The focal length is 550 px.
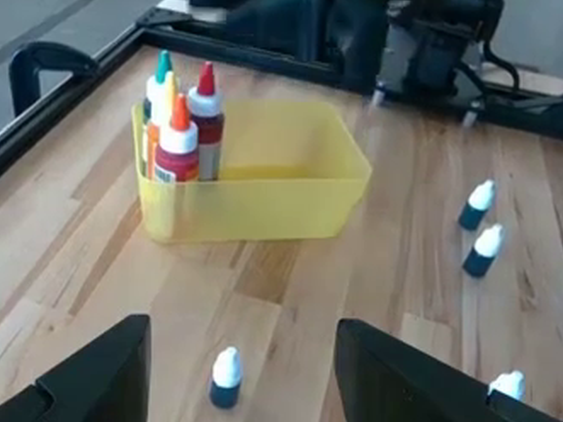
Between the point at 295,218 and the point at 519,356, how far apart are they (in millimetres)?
194

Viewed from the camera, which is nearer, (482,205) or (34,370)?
(34,370)

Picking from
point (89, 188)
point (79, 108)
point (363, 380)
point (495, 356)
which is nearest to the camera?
point (363, 380)

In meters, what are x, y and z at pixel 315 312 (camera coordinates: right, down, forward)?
(0.024, 0.077, 0.420)

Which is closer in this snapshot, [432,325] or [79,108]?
[432,325]

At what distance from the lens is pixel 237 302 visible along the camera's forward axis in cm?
41.3

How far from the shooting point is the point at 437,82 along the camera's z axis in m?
0.690

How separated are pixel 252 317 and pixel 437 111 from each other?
41.3cm

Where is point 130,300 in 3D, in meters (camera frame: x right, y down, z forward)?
(-0.113, 0.066, 0.395)

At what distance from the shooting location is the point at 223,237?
0.458 m

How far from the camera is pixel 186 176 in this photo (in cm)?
42.4

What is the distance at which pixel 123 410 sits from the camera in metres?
0.075

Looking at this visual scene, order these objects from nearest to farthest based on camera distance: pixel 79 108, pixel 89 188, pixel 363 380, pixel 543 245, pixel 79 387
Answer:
1. pixel 79 387
2. pixel 363 380
3. pixel 89 188
4. pixel 543 245
5. pixel 79 108

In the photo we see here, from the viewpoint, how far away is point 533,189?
0.607 metres

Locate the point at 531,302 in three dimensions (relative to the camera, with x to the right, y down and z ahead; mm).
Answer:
(200, 75, 472)

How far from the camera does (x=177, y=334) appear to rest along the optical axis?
0.379 meters

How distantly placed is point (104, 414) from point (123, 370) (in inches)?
0.39

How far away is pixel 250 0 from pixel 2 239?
11.15 inches

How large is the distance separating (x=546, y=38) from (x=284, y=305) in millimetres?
3272

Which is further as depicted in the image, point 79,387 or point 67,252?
point 67,252

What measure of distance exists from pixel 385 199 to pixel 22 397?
50.2 cm

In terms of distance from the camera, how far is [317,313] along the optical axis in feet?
1.373

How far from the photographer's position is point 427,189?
0.576 m
